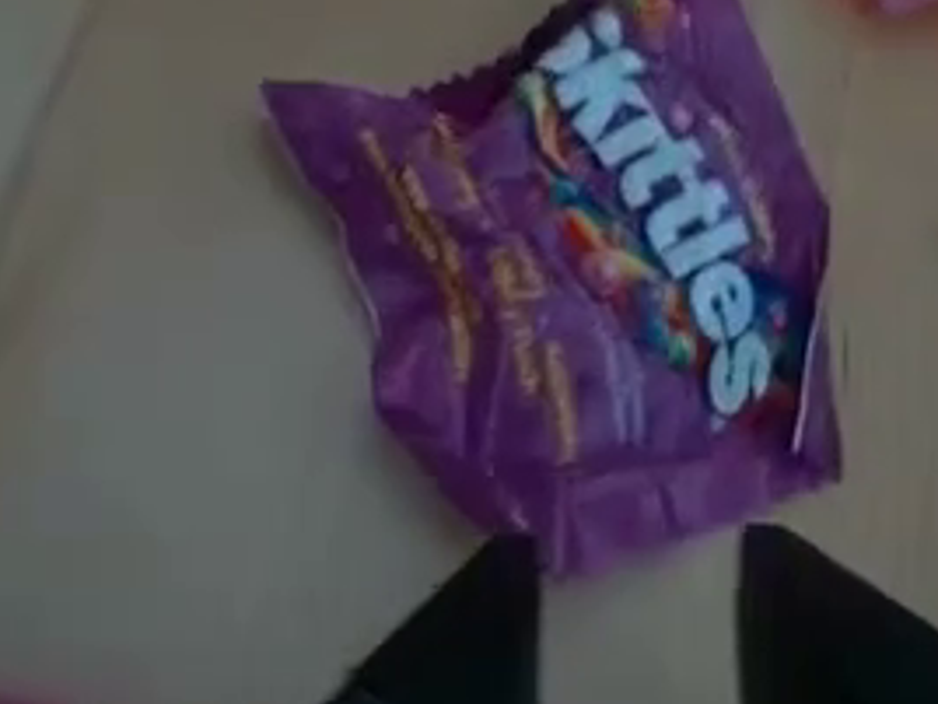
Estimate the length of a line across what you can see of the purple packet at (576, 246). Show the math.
Physical size ~ 6.8 cm
Edges: (497, 62), (700, 531)
Apparent size = sqrt((700 - 497)**2 + (531 - 62)**2) = 511 px
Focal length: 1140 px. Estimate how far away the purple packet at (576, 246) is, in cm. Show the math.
Depth = focal length * physical size / apparent size = 1140 * 6.8 / 511 = 15.2 cm
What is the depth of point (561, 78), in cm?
15.1
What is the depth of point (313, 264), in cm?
14.4
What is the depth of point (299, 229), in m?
0.145
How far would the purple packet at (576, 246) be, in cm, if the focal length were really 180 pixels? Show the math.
Depth = focal length * physical size / apparent size = 180 * 6.8 / 511 = 2.4 cm
